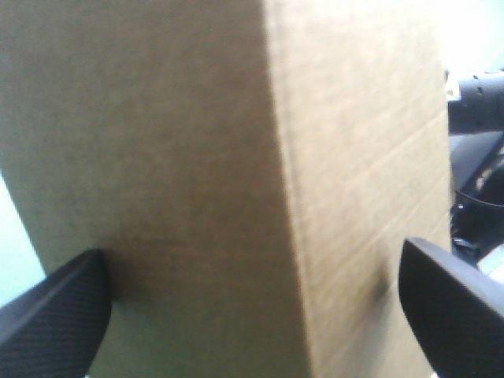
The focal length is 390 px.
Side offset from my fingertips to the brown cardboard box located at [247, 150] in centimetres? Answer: 0.2 centimeters to the left
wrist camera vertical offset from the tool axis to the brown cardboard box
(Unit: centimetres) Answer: 4.7 centimeters up
